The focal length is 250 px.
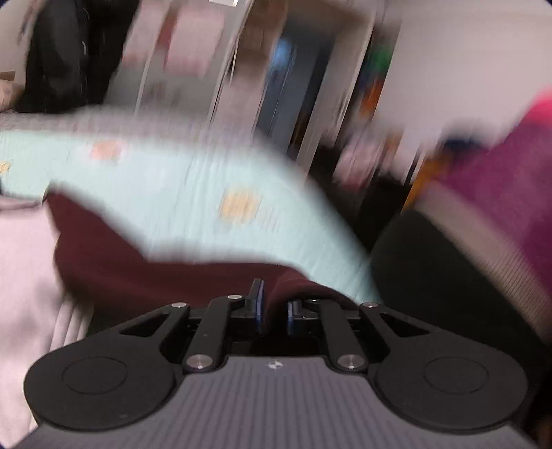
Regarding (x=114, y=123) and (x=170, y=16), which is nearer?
(x=114, y=123)

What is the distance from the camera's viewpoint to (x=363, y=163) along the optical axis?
1.542 m

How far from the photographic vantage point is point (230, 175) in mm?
593

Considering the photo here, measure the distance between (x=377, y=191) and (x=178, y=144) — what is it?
0.821 metres

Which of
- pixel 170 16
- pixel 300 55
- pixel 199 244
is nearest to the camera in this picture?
pixel 199 244

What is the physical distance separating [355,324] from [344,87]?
2568 mm

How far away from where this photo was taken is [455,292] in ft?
0.663

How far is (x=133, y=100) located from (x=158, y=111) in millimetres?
275

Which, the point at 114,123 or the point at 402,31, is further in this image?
the point at 402,31

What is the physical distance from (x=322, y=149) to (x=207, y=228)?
1350 mm

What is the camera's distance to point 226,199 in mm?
459

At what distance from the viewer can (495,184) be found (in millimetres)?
208

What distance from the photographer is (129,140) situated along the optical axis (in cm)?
76.9

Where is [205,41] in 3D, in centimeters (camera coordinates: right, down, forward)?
(-62.1, -157.6, 178.0)

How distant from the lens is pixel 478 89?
3.289 ft

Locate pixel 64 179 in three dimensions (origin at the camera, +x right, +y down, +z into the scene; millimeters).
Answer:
(-451, -93, 402)

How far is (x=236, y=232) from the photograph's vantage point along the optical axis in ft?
1.176
